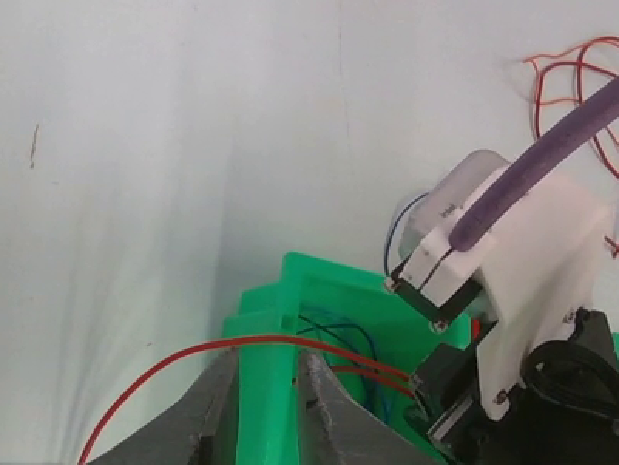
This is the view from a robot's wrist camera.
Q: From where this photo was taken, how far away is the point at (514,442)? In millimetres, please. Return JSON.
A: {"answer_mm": 203}
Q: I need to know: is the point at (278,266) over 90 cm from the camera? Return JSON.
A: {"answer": false}
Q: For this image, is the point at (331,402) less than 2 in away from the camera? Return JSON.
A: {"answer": false}
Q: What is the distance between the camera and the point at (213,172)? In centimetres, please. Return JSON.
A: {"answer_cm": 37}
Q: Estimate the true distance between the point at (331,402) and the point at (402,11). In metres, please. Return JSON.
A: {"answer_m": 0.43}
